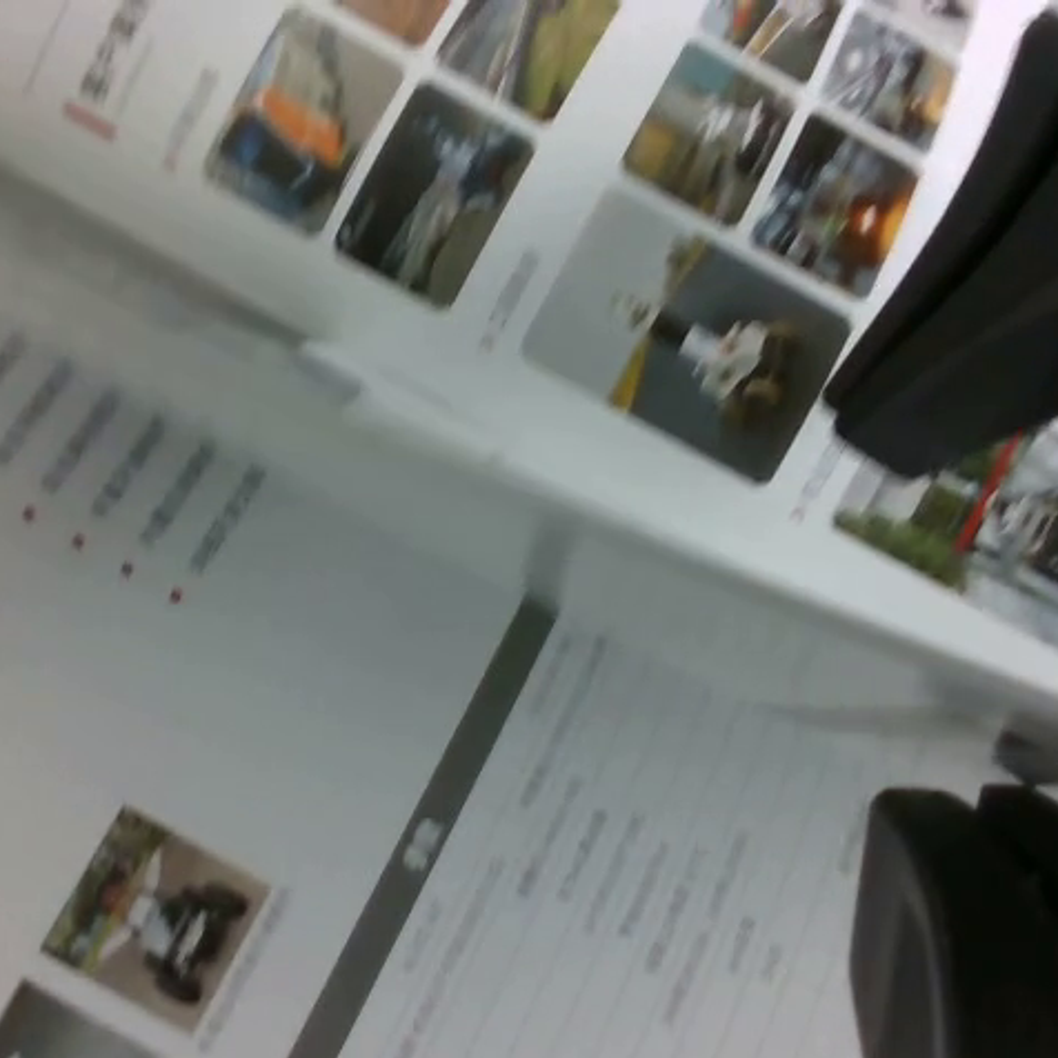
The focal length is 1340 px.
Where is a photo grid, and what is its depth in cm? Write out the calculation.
Location: (719, 276)
Edge pixels: (639, 126), (887, 257)
Size in the image = √((887 - 639)² + (257 - 126)²) = 280 px
Actual size ≈ 6.1 cm
Depth = focal length × actual size / size in the image = 1340 × 6.1 / 280 = 29.2 cm
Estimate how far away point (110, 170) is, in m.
0.291
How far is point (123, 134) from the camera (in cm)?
29.0
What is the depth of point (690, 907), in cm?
25.2
